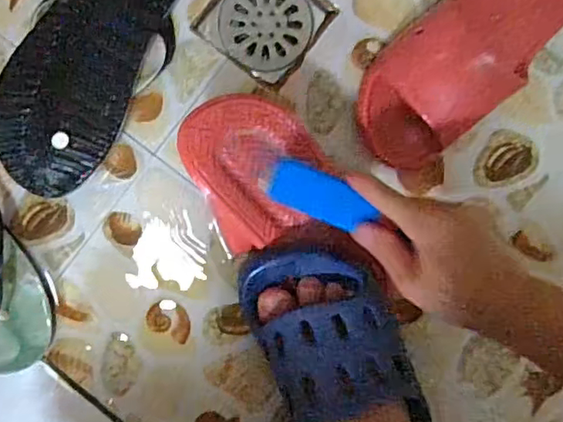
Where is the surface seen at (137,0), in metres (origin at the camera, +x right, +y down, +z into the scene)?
(-0.121, -0.178, 0.463)

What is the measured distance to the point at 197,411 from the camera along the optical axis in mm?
523

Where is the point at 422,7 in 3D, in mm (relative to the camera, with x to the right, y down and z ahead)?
(123, -181, 518)

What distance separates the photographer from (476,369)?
551mm

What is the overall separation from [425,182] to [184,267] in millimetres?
226

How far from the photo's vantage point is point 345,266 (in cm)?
48.4

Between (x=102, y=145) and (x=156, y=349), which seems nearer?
(x=102, y=145)

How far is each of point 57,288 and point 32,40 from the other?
0.217 metres

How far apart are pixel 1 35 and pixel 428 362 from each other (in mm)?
486

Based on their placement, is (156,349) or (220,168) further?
(156,349)

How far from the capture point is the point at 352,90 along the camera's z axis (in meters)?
0.516

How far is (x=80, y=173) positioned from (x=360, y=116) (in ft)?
0.807

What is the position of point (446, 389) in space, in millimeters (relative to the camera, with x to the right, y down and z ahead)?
(147, 162, 551)

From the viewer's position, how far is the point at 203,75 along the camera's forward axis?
0.506 metres

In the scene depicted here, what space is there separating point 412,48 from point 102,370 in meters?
0.397

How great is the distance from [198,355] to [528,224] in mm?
324

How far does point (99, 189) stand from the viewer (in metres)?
0.499

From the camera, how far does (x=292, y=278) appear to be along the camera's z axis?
49.3 centimetres

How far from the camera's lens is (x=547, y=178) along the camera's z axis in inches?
21.60

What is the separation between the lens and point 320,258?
48.8 cm

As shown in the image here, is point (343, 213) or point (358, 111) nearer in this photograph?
point (343, 213)
